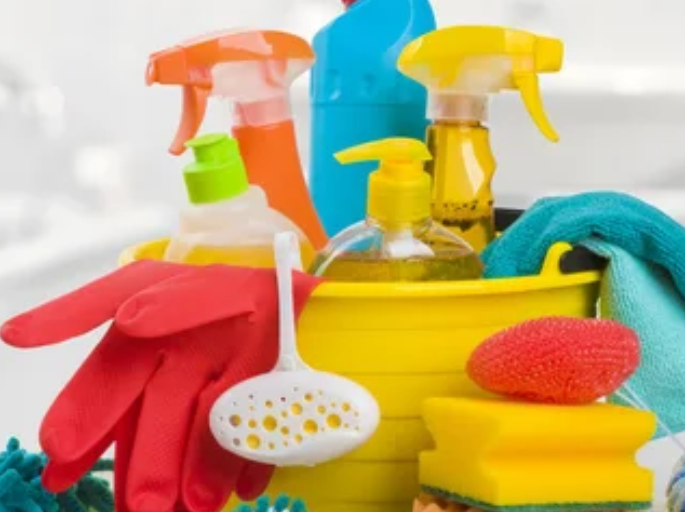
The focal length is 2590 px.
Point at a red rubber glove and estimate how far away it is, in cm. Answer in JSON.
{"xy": [158, 385], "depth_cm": 154.2}
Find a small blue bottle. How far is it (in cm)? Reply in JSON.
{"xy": [361, 72], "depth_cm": 180.0}
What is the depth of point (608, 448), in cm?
144.1
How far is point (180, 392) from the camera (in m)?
1.54
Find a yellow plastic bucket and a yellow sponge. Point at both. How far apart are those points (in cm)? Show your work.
Yellow plastic bucket: at (403, 374), depth ≈ 153.9 cm
Yellow sponge: at (536, 456), depth ≈ 143.2 cm
Offset in the image plane ≈ 7.7 cm
Depth offset = 153.9 - 143.2 = 10.7 cm
Distance = √(offset in the image plane² + depth offset²) = √(7.7² + 10.7²) = 13.2 cm
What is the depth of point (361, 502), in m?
1.55
